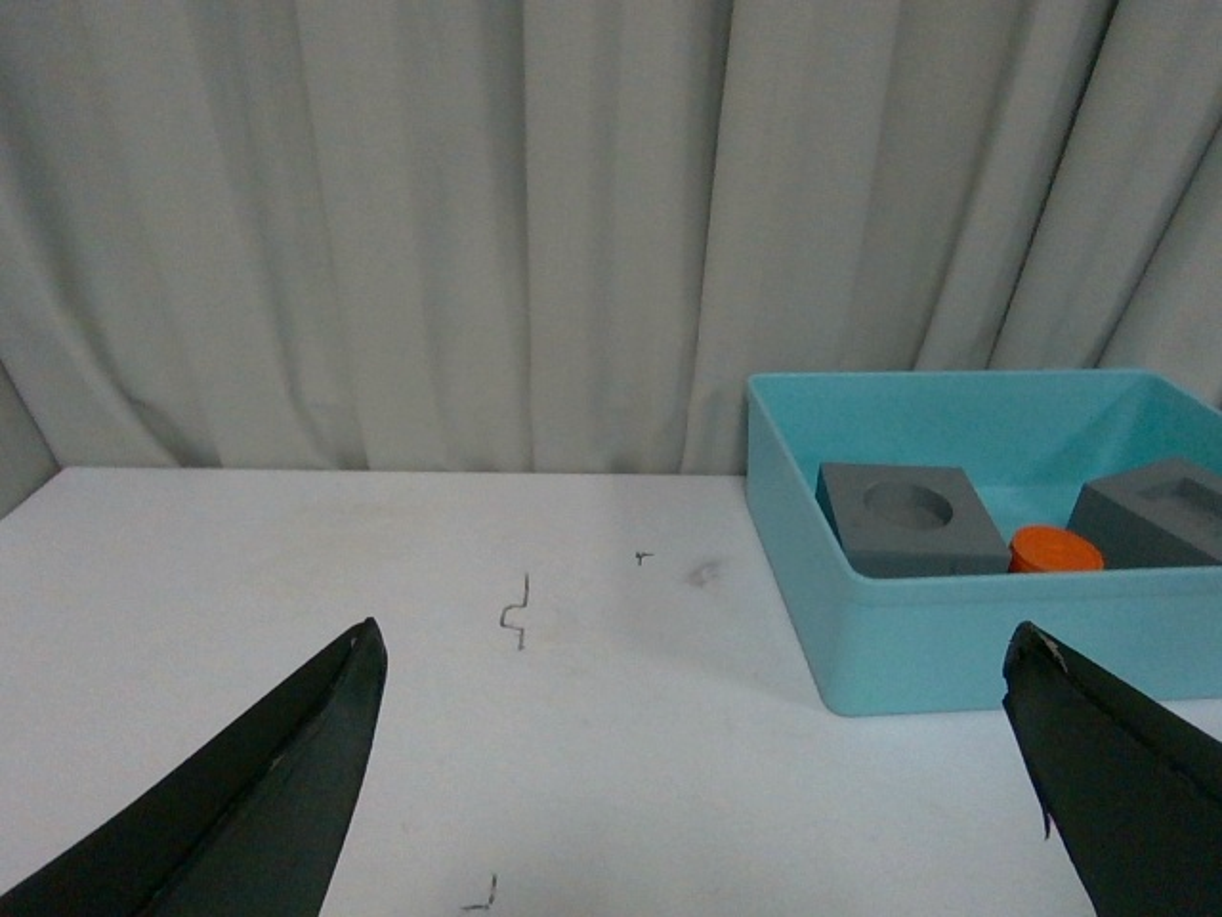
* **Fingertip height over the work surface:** 257 millimetres
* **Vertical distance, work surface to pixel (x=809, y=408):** 74 millimetres
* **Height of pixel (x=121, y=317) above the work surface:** 133 millimetres
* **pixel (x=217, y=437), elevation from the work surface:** 32 millimetres
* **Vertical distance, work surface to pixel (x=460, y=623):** 0 millimetres
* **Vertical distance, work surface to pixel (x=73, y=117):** 265 millimetres
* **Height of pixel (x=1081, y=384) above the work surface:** 88 millimetres
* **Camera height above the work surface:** 329 millimetres
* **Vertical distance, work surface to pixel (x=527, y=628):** 0 millimetres
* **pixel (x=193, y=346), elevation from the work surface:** 116 millimetres
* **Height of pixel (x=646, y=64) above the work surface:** 296 millimetres
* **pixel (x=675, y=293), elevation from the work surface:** 155 millimetres
